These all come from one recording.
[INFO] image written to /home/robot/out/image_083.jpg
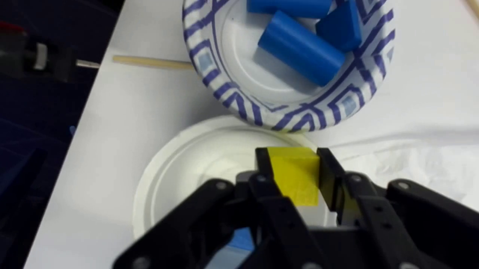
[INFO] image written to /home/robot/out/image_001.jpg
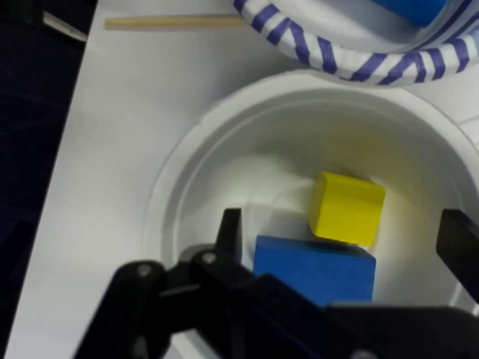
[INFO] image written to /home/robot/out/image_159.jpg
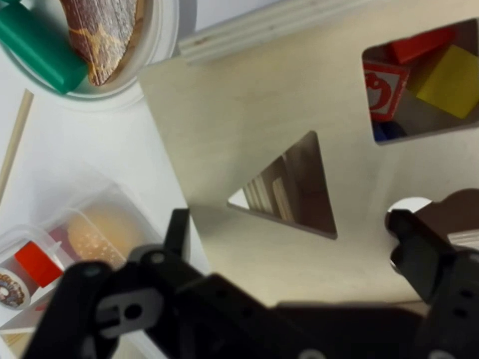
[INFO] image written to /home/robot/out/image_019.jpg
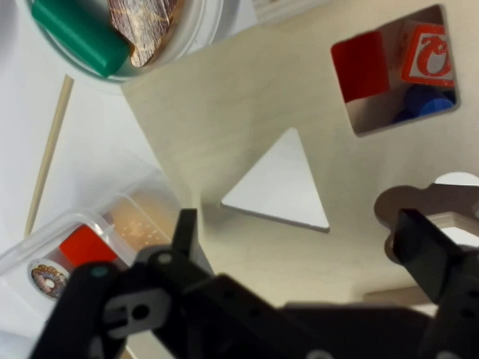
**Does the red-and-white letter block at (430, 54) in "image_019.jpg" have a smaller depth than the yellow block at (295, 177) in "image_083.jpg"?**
Nope

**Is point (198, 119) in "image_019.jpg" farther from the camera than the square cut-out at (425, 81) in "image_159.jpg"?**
Nope

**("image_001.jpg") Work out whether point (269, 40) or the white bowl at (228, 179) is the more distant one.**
The white bowl at (228, 179)

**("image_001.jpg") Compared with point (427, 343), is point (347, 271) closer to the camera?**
Nope

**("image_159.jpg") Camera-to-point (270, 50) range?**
5.0 inches

